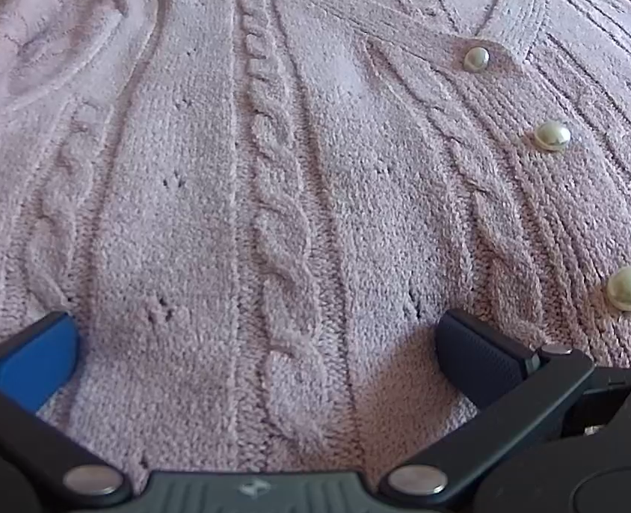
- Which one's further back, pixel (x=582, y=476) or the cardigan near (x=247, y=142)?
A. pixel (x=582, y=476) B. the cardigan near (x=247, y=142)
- B. the cardigan near (x=247, y=142)
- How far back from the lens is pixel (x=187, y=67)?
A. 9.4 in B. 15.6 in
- A. 9.4 in
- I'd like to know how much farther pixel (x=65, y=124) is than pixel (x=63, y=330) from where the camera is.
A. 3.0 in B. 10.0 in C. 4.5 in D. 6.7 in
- A. 3.0 in
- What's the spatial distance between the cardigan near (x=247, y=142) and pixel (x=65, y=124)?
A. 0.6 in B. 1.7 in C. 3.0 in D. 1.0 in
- C. 3.0 in
